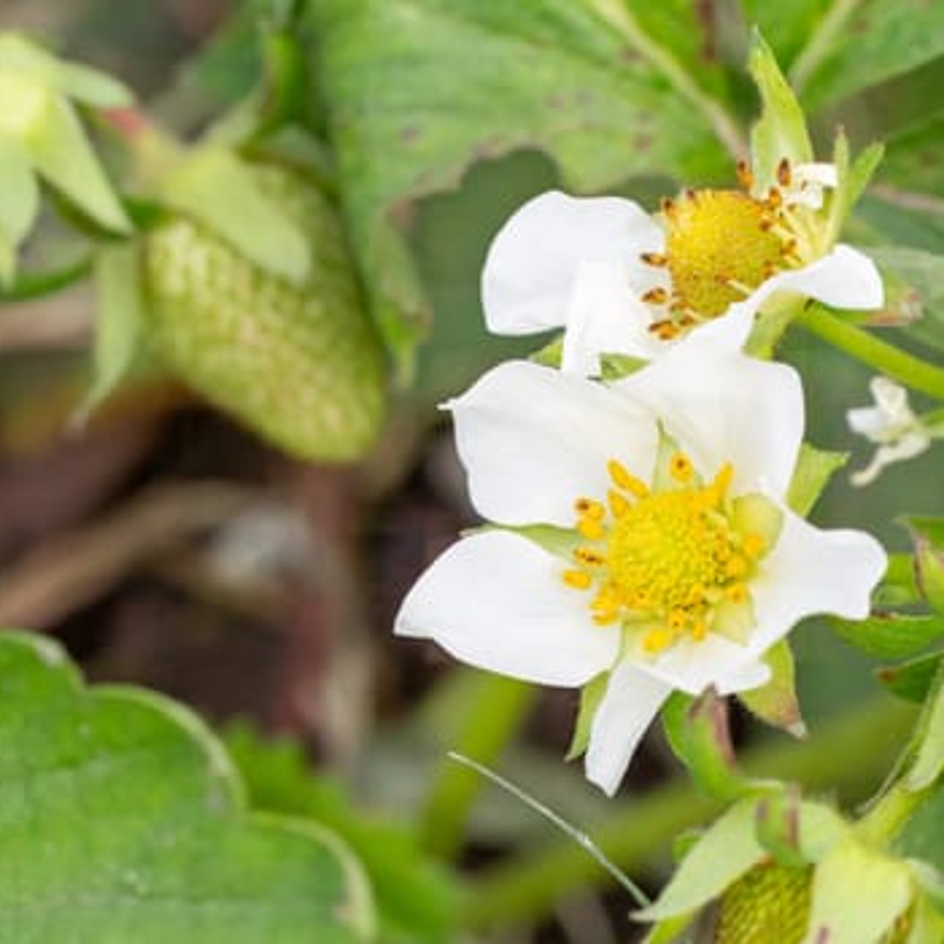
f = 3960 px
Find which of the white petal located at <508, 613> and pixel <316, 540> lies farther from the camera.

pixel <316, 540>

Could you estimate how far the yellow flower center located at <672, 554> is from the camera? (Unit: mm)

~223 mm

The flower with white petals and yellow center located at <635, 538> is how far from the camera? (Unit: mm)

~225 mm

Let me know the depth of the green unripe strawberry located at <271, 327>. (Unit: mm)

~272 mm

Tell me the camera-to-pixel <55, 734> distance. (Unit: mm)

~254 mm

